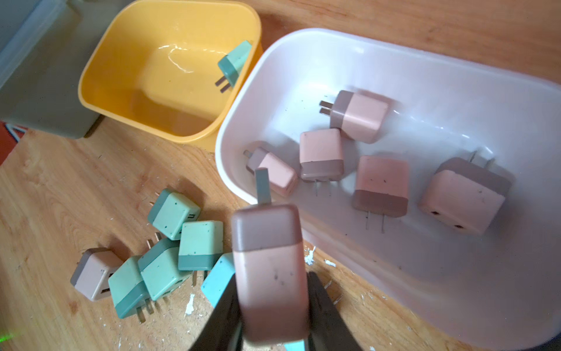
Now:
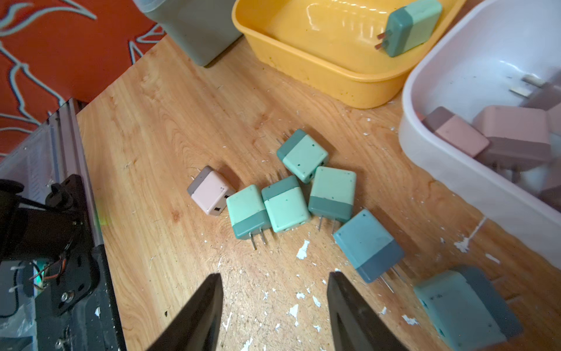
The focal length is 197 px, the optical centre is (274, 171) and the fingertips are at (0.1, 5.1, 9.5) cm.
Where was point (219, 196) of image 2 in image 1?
[101, 278]
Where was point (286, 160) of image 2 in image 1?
[155, 224]
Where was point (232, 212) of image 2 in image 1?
[113, 293]
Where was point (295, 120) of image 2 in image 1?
[170, 174]
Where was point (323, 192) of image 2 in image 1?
[186, 250]
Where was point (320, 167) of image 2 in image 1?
[184, 223]
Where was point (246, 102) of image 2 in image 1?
[126, 166]
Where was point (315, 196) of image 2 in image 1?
[181, 255]
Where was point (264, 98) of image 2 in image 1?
[142, 158]
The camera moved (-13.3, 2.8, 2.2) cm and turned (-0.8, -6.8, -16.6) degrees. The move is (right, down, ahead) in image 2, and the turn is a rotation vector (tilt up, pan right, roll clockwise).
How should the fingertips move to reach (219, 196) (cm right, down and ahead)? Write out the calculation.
Same point in image 1: (101, 278)
Lens distortion: small
Without the rotation = (101, 278) rotated by (0.8, 6.8, 16.6) degrees = (119, 219)
Shift in x = 119 - 219 = -100 px
Pixels from centre = 119 - 274 = -155 px
Depth = (focal length × move right - pixels from centre × move ahead) / shift = (197 × (-13.3) - (-155) × 2.2) / (-100) = (-2620.1 - (-341)) / (-100) = -2279.1 / (-100) = 22.8 cm
Right of the camera ≈ -6.3 cm
Down from the camera ≈ 2.7 cm
From the fingertips = (right, down, depth) - fingertips = (-6.3, 2.7, 22.8) - (0.1, 5.1, 9.5) = (-6.4, -2.4, 13.3) cm
If I closed now, would that point be between the fingertips? no
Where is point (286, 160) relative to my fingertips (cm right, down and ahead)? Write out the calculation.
Same point in image 1: (155, 224)
Lens distortion: small
Without the rotation = (155, 224) rotated by (0.8, 6.8, 16.6) degrees = (176, 187)
Shift in x = 176 - 286 = -110 px
Pixels from centre = 176 - 274 = -98 px
Depth = (focal length × move right - pixels from centre × move ahead) / shift = (197 × (-13.3) - (-98) × 2.2) / (-110) = (-2620.1 - (-215.6)) / (-110) = -2404.5 / (-110) = 21.9 cm
Right of the camera = (x - centre x) × depth / focal length = (286 - 274) × 21.9 / 197 = 1.3 cm
Down from the camera = (y - centre y) × depth / focal length = (160 - 171) × 21.9 / 197 = -1.2 cm
From the fingertips = (right, down, depth) - fingertips = (1.3, -1.2, 21.9) - (0.1, 5.1, 9.5) = (1.2, -6.3, 12.4) cm
If I closed now, would that point be between the fingertips? no
